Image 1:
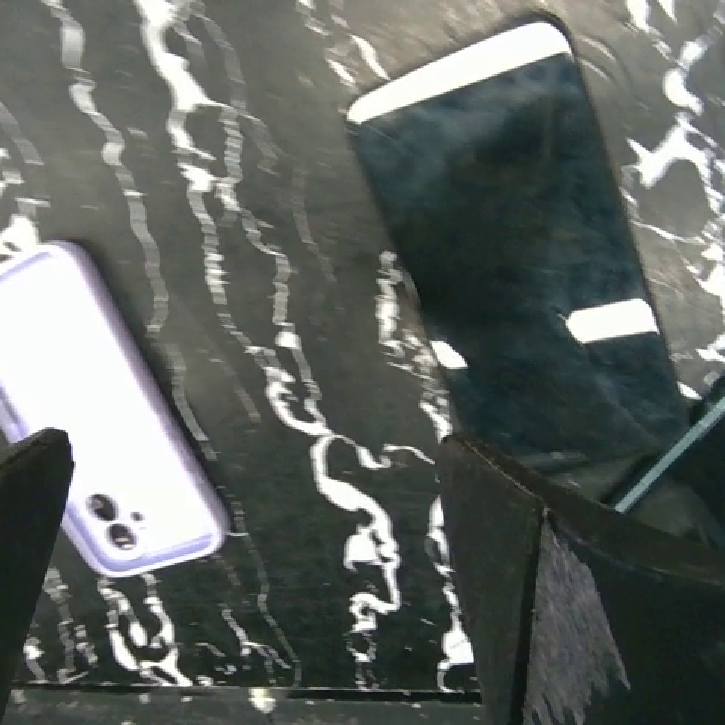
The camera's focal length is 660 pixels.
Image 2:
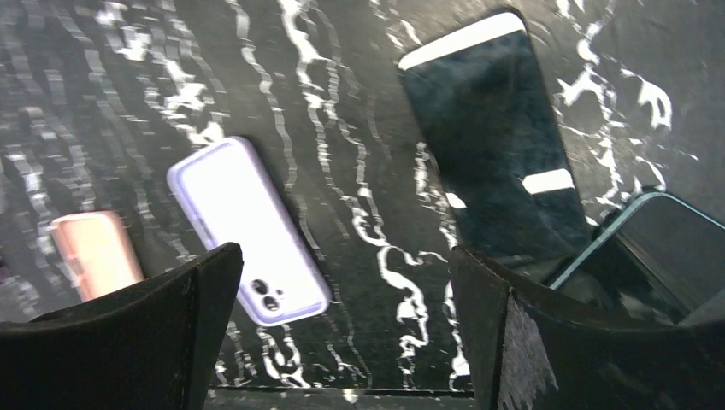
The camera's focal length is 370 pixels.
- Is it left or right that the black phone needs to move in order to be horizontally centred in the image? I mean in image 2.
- Left.
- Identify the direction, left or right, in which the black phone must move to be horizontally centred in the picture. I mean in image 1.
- Left.
